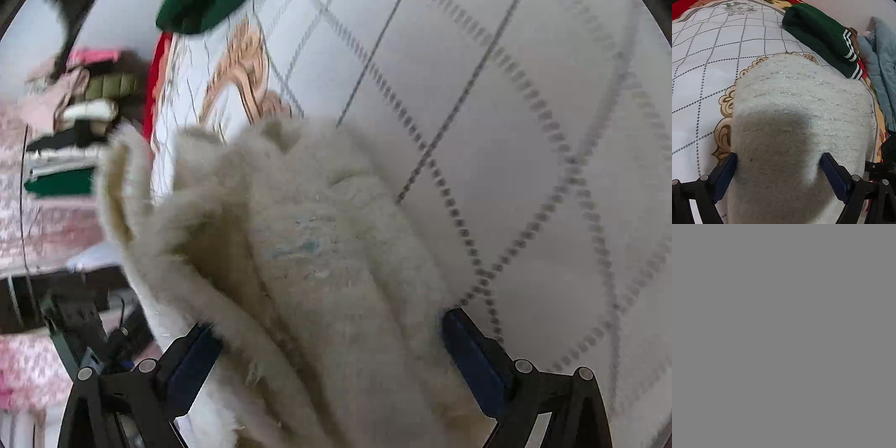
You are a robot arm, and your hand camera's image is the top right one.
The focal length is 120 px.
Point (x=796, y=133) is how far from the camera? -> 108 mm.
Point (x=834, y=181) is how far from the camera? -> 73 mm.
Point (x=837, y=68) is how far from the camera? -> 346 mm.
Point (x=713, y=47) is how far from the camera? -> 169 mm.
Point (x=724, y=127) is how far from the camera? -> 143 mm.
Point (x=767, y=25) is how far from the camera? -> 265 mm.
